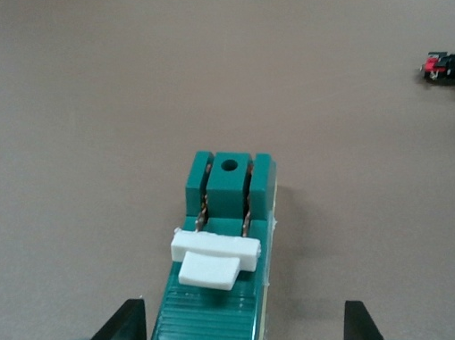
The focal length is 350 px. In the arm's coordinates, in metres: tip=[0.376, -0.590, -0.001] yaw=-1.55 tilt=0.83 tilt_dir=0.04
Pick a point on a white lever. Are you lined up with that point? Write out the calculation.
White lever: at (215, 256)
Where the gripper would land if lowered vertically: (244, 321)
Error right in the image ~ -0.010 m
Error up in the image ~ 0.014 m
Image right, in the arm's axes = (cos(yaw), sin(yaw)) = (cos(-1.55), sin(-1.55)) = (0.021, -1.000)
Image up, in the arm's axes = (-sin(yaw), cos(yaw)) = (1.000, 0.021)
Move = error right * image right + error up * image up = -0.010 * (0.021, -1.000) + 0.014 * (1.000, 0.021) = (0.014, 0.010) m
Goal = tip + move = (0.376, -0.590) + (0.014, 0.010) = (0.390, -0.580) m
Distance to move = sqrt(0.014**2 + 0.010**2) = 0.017 m
Lined up (within 0.02 m)? 0.017 < 0.02, so yes
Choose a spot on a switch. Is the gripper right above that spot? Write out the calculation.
Switch: at (221, 307)
Where the gripper would land if lowered vertically: (244, 321)
Error right in the image ~ -0.008 m
Error up in the image ~ -0.003 m
Image right, in the arm's axes = (cos(yaw), sin(yaw)) = (cos(-1.55), sin(-1.55)) = (0.021, -1.000)
Image up, in the arm's axes = (-sin(yaw), cos(yaw)) = (1.000, 0.021)
Move = error right * image right + error up * image up = -0.008 * (0.021, -1.000) + (-0.003) * (1.000, 0.021) = (-0.003, 0.008) m
Goal = tip + move = (0.376, -0.590) + (-0.003, 0.008) = (0.373, -0.582) m
Distance to move = sqrt((-0.003)**2 + 0.008**2) = 0.009 m
Lined up (within 0.02 m)? 0.009 < 0.02, so yes
